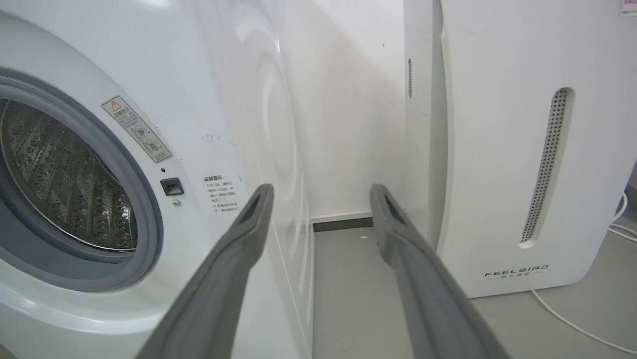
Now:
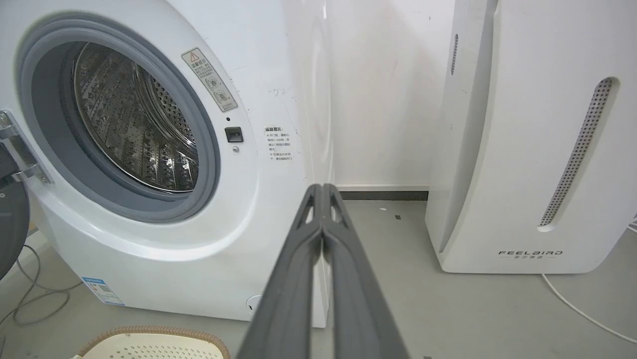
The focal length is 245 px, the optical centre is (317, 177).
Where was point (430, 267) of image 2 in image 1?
hidden
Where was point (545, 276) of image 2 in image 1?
[535, 292]
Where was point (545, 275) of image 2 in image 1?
[535, 291]
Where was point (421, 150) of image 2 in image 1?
[393, 173]
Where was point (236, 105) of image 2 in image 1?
[170, 155]
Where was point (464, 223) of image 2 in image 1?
[444, 248]
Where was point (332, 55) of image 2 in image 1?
[292, 87]
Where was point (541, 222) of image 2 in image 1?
[522, 238]
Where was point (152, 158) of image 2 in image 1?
[105, 211]
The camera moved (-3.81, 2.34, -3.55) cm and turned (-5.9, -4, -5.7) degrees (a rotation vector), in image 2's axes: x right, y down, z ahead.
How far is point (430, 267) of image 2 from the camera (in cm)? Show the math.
Match in image 1: hidden, so can't triangulate
Depth ≈ 69.0 cm
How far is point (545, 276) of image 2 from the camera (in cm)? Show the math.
Match in image 1: (535, 292)
Lens distortion: too large to triangulate
Depth ≈ 61.5 cm
